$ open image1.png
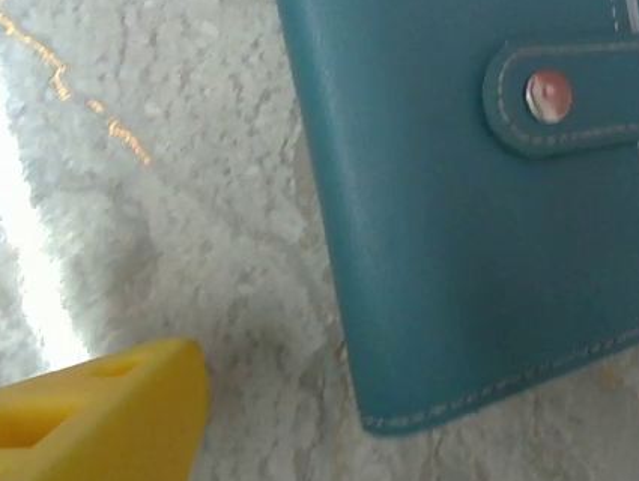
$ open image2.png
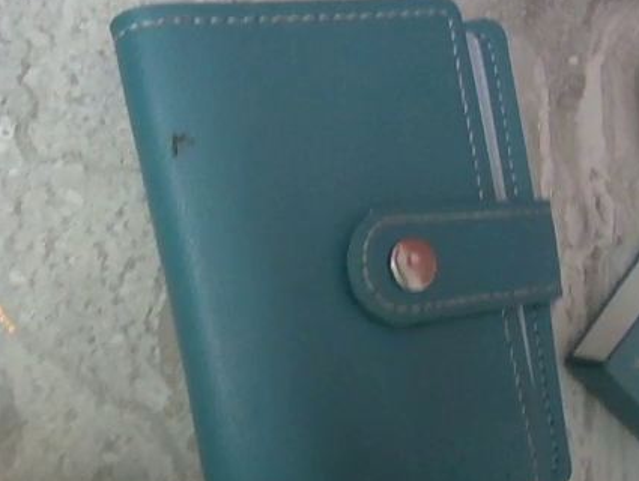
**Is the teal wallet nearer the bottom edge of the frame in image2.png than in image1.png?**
yes

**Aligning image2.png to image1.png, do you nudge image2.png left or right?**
right

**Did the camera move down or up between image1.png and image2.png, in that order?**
up

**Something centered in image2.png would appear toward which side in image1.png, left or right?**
right

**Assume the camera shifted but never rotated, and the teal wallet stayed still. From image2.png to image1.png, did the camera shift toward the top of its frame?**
no

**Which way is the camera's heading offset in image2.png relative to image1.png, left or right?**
right

